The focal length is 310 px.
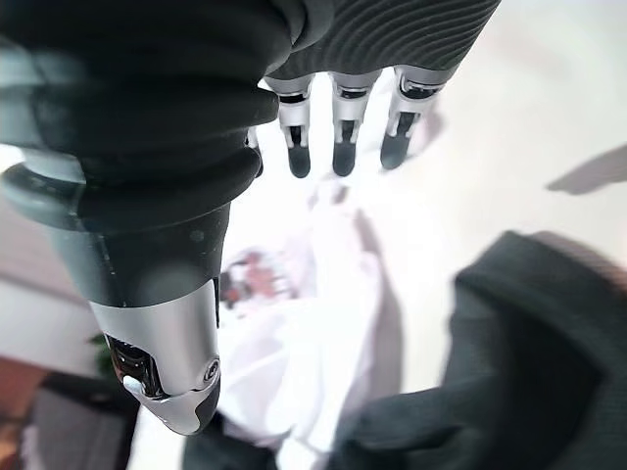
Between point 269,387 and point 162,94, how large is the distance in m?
0.227

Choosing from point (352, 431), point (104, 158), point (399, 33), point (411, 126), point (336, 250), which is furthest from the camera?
point (336, 250)

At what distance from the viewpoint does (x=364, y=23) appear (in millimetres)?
74

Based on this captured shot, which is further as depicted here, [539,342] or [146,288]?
[539,342]

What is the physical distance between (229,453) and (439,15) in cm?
24.9

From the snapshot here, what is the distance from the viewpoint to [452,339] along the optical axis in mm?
185

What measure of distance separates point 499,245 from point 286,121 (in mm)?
155

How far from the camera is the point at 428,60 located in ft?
0.298

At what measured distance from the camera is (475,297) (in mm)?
185

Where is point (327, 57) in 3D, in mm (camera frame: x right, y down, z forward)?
(8, -53, 85)

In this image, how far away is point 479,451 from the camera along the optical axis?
14.6 centimetres

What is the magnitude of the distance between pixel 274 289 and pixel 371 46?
0.229m

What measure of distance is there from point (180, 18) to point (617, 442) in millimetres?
218

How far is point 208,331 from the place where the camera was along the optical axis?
3.13 inches

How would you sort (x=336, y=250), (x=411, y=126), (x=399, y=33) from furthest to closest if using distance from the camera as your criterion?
1. (x=336, y=250)
2. (x=411, y=126)
3. (x=399, y=33)

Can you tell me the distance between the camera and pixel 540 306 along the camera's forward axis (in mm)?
164

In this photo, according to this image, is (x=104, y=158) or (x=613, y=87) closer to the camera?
(x=104, y=158)

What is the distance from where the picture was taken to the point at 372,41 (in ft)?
0.264

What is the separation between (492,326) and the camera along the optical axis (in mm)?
172

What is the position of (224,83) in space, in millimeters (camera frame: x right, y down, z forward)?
(-12, -27, 51)

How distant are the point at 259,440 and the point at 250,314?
9.2 cm

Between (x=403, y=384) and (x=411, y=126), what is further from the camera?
(x=403, y=384)

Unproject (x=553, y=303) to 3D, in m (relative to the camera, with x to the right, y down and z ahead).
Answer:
(0.132, 0.027, 0.162)
